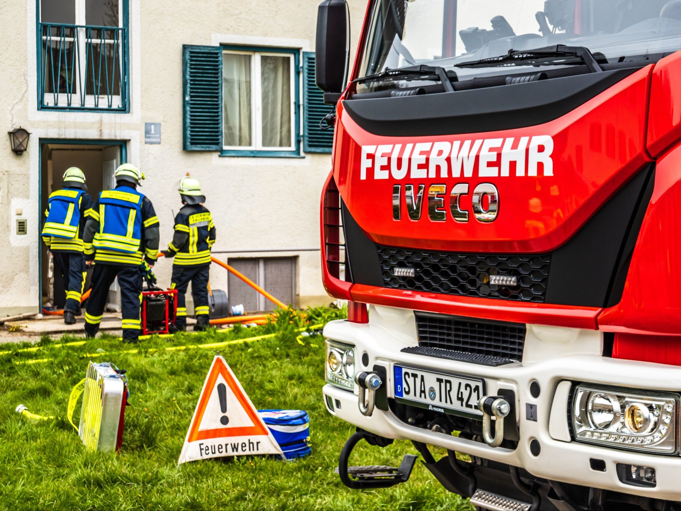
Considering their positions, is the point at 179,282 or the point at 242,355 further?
the point at 179,282

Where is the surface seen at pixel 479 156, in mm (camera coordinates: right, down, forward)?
(548, -390, 3188)

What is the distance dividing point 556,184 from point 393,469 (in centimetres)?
196

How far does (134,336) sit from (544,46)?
292 inches

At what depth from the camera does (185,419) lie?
6.29m

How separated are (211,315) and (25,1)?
516 cm

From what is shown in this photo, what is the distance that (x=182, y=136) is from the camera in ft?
40.3

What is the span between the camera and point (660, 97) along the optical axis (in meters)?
2.71

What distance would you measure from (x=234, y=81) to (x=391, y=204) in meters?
9.81

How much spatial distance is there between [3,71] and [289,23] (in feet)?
14.2

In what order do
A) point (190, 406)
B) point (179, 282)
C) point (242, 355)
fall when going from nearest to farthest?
point (190, 406), point (242, 355), point (179, 282)

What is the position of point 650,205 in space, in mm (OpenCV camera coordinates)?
(1047, -168, 2734)

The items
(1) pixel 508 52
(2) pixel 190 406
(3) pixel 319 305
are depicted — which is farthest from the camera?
(3) pixel 319 305

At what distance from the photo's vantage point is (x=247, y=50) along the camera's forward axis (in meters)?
12.8

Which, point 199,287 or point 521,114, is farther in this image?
point 199,287

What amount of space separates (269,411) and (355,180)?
8.62 feet

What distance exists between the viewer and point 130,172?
31.5 feet

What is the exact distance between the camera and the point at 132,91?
1207 cm

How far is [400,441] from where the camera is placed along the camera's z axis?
19.5 ft

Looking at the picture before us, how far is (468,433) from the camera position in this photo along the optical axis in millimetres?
3406

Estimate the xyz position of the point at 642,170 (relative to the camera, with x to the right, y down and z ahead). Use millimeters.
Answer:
(1036, -293, 2777)

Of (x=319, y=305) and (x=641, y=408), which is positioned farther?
(x=319, y=305)

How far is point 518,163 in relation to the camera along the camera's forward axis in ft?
10.1
